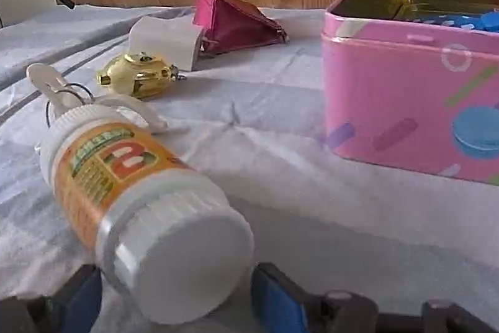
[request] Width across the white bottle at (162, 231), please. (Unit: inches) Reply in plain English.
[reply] From the image, the width of the white bottle at (162, 231) is estimated at 1.5 in.
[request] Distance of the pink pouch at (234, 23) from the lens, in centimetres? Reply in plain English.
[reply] The depth of the pink pouch at (234, 23) is 37.8 cm.
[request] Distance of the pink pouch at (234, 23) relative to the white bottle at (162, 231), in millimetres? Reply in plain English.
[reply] Measured in 3D, the distance from the white bottle at (162, 231) to the pink pouch at (234, 23) is 298 mm.
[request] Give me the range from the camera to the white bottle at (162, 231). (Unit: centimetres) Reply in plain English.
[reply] The range from the camera to the white bottle at (162, 231) is 11.8 cm.
